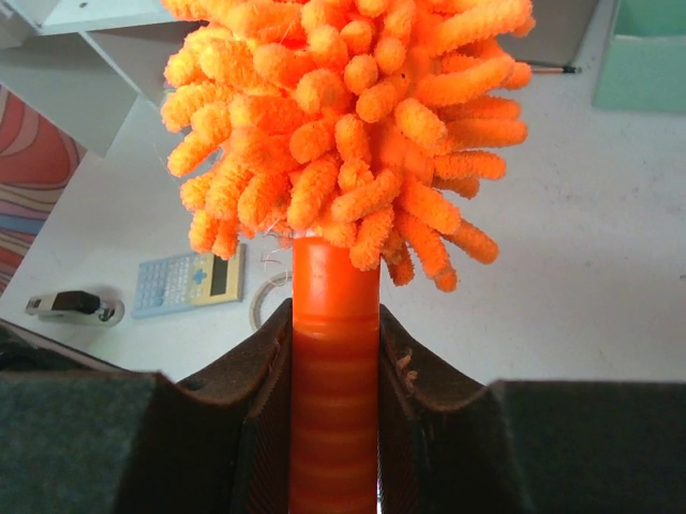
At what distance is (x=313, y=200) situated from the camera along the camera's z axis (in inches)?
3.72

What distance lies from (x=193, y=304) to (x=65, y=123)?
404 millimetres

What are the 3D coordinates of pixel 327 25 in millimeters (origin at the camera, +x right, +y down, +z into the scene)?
(-3, -52, 93)

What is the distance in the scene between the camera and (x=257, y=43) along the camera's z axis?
95 millimetres

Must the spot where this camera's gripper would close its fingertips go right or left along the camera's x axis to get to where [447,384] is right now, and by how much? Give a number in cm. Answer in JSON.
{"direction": "right", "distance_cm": 2.1}

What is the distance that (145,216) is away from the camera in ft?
2.13

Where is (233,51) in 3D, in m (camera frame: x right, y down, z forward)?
(-0.024, -0.046, 0.093)

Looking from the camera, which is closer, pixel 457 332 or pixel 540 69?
pixel 457 332

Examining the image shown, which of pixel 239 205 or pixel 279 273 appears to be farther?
pixel 279 273

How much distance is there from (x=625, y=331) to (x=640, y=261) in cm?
7.2

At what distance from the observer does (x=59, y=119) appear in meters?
0.67

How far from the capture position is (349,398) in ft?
0.36

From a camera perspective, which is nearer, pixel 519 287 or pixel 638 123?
pixel 519 287

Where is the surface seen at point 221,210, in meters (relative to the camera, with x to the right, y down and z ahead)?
(-0.027, -0.012, 0.096)

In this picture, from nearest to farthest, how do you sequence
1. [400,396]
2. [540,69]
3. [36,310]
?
1. [400,396]
2. [540,69]
3. [36,310]

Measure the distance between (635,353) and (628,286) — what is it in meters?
0.06

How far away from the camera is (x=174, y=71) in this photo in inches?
3.91

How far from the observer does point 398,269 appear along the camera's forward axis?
0.12 m

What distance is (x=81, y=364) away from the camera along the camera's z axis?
22.08 inches

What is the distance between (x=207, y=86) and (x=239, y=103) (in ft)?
0.05

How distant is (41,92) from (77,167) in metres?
0.21

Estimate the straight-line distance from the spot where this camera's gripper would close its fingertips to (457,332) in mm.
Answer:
313

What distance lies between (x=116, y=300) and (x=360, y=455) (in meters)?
0.58

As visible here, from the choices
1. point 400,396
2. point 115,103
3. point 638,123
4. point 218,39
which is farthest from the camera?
point 115,103

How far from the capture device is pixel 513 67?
0.10m

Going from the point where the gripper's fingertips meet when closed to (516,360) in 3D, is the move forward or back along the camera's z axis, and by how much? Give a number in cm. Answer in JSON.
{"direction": "forward", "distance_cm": 25.6}

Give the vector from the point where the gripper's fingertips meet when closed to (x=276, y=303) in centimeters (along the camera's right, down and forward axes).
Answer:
(-7.8, 3.3, 36.5)
